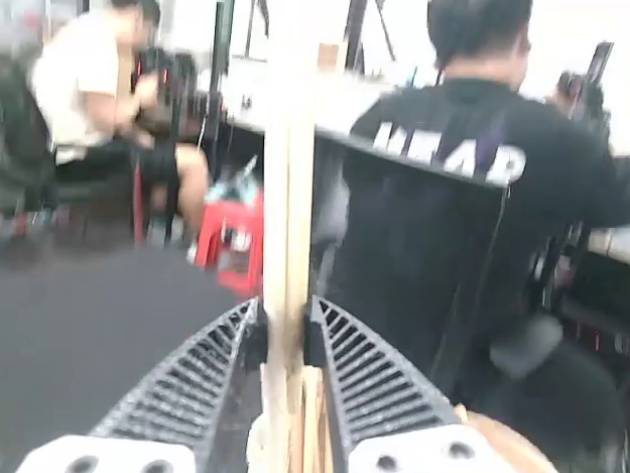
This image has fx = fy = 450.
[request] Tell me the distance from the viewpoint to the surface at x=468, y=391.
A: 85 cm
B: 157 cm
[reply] A
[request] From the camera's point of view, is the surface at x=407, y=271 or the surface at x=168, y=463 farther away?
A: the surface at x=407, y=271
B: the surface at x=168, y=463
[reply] A
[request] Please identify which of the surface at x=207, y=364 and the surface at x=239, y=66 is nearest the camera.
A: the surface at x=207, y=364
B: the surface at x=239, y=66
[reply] A
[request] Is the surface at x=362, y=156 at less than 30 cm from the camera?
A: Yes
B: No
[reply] B
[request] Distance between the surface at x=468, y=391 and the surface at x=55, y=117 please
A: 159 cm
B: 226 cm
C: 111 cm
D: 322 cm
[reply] A
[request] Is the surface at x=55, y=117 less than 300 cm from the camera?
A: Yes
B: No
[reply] A
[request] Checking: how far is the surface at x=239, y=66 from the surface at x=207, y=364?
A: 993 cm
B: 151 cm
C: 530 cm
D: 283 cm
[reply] D
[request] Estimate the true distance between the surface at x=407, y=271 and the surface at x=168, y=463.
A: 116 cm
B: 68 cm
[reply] B
